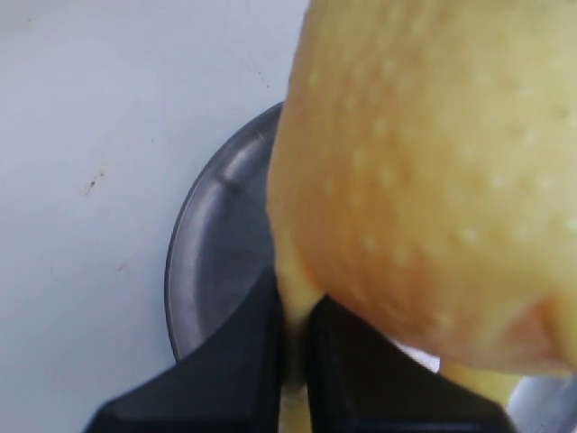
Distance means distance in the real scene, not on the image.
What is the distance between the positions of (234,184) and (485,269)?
250mm

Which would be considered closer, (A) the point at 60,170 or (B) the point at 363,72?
(B) the point at 363,72

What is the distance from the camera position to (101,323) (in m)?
0.288

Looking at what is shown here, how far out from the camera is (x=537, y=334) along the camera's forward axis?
0.073 metres

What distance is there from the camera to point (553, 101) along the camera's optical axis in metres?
0.066

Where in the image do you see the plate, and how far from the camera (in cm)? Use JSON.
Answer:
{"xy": [217, 234], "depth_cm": 29.7}

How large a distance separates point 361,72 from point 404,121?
0.042 feet

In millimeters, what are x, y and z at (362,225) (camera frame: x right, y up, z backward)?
(13, -5, -77)

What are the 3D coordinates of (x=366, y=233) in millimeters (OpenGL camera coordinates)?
(14, -6, -76)

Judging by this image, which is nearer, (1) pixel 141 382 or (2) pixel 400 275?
(2) pixel 400 275

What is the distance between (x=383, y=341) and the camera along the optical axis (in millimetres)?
80

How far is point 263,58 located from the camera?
35.7 centimetres

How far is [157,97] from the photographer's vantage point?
355mm

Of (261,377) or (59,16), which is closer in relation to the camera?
(261,377)

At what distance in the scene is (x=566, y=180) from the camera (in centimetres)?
6.4

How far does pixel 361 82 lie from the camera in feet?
0.256

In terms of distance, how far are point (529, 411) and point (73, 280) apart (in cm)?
28.5

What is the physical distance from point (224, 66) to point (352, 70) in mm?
298
